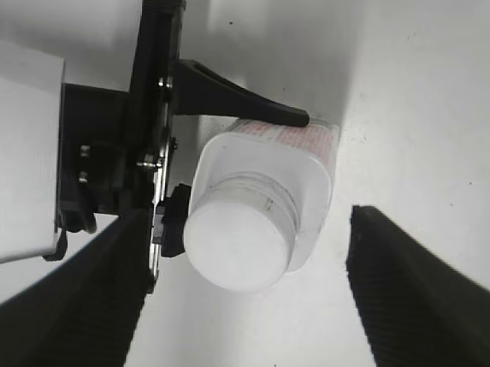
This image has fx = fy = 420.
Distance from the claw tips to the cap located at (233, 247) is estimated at 2cm.
